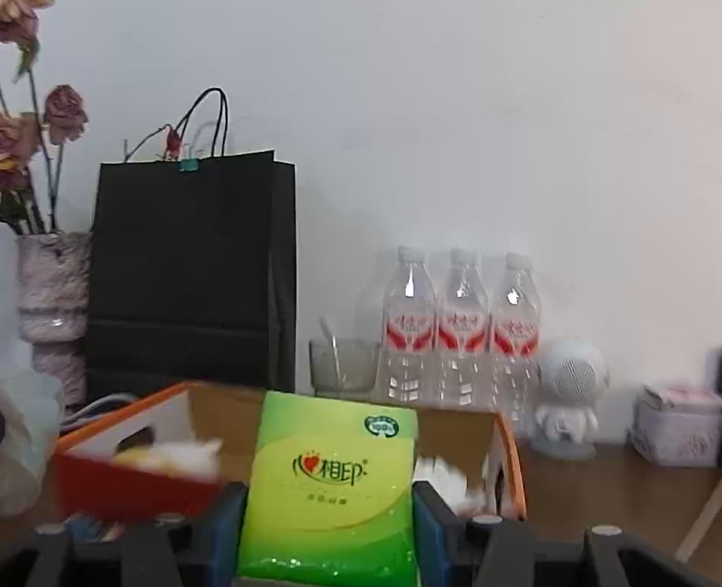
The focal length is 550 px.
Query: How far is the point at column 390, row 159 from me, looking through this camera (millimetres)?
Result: 683 millimetres
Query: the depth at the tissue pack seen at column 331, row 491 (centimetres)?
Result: 12.8 centimetres
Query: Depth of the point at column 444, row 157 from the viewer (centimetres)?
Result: 67.2 centimetres
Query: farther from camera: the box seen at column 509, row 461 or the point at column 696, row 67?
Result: the point at column 696, row 67
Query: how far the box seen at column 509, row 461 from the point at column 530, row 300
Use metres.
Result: 0.287 metres
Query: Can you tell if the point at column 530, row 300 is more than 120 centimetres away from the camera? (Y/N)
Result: N
